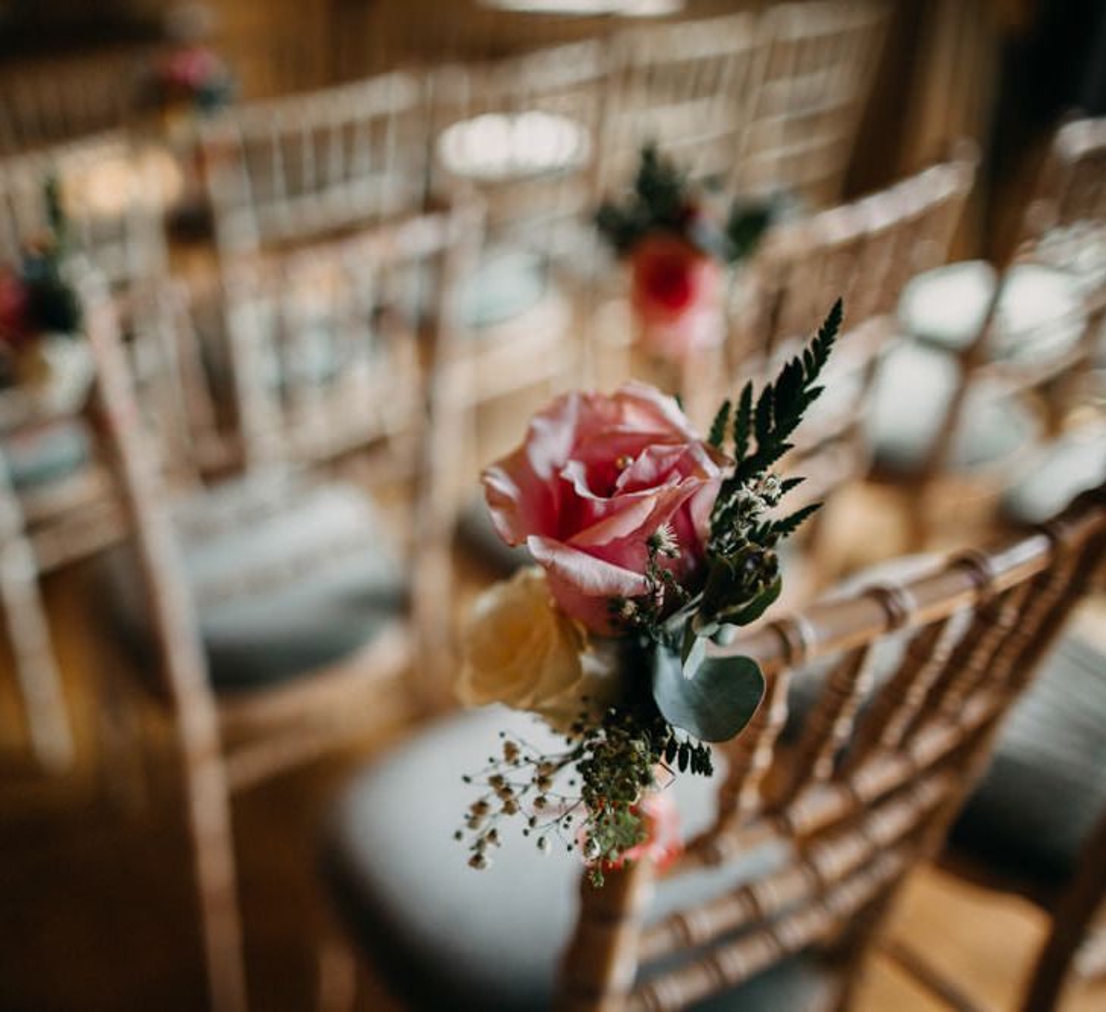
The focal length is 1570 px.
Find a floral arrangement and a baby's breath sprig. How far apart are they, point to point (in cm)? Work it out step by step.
Floral arrangement: at (630, 603), depth: about 58.3 cm
Baby's breath sprig: at (581, 786), depth: about 60.9 cm
Offset across the image: about 7.5 cm
Depth offset = 60.9 - 58.3 = 2.6 cm
Distance = sqrt(offset across the image^2 + depth offset^2) = sqrt(7.5^2 + 2.6^2) = 7.9 cm
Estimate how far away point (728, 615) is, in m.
0.58
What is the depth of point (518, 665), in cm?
61.4
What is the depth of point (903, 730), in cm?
70.9
